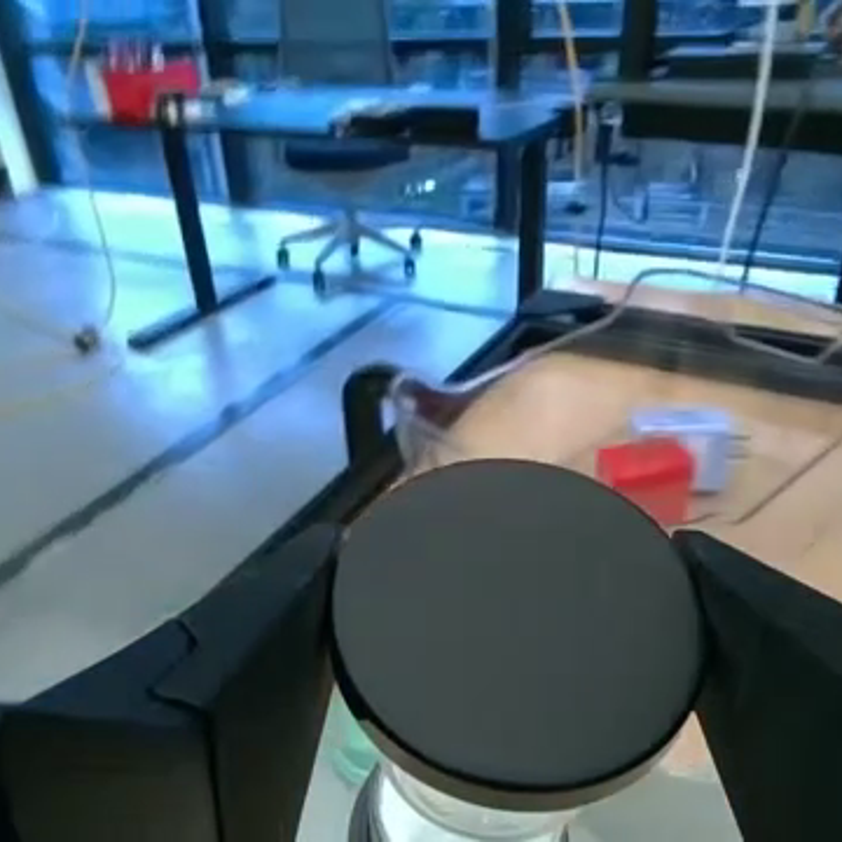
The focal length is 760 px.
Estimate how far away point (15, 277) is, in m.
3.332
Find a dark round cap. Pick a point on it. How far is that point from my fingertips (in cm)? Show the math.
Where the fingertips would meet: at (502, 560), depth ~ 11.0 cm
Dark round cap: at (515, 620), depth ~ 8.9 cm
Ahead = object depth - fingertip depth = 8.9 - 11.0 = -2.1 cm
Right of the fingertips ~ 0.0 cm
Down from the fingertips ~ 0.4 cm
Distance = sqrt(ahead**2 + right**2 + down**2) = sqrt((-2.1)**2 + 0.0**2 + 0.4**2) = 2.1 cm
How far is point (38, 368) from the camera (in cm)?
254.0
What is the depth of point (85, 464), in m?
2.030
